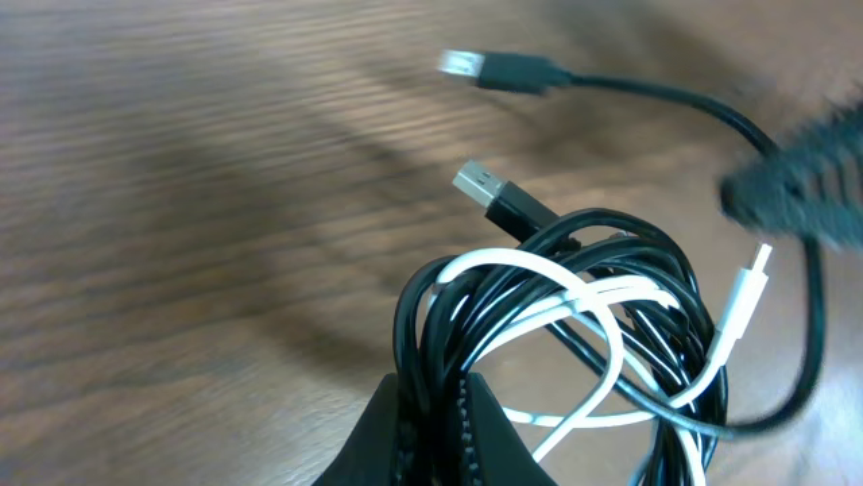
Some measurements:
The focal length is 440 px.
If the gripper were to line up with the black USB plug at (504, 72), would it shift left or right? right
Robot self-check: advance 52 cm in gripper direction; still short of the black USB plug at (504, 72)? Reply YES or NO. NO.
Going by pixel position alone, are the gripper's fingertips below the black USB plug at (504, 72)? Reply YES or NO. YES.
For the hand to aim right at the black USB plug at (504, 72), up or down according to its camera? up
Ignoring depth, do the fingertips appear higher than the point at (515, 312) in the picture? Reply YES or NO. NO.
